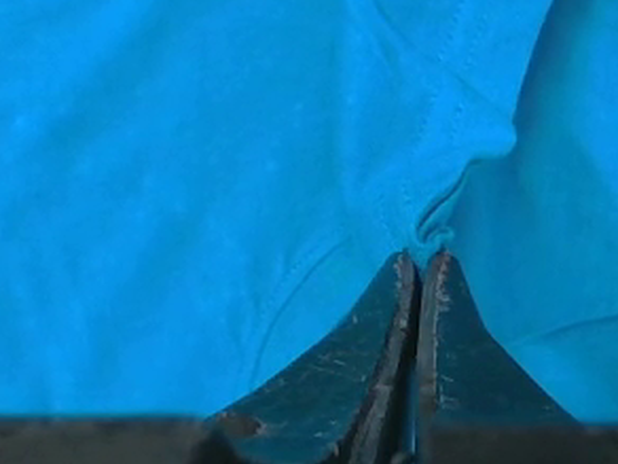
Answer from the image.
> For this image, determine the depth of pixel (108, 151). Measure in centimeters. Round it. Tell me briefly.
Along the camera's viewing axis, pixel (108, 151) is 25 cm out.
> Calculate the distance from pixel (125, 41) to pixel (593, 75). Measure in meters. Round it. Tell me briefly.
The 3D distance between pixel (125, 41) and pixel (593, 75) comes to 0.13 m.
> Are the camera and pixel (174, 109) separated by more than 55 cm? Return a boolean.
False
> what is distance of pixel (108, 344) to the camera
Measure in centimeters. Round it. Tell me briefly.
Along the camera's viewing axis, pixel (108, 344) is 26 cm out.
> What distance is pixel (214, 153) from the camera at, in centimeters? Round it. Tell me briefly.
Measured from the camera, pixel (214, 153) is 24 cm away.
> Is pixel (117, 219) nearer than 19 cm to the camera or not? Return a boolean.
False
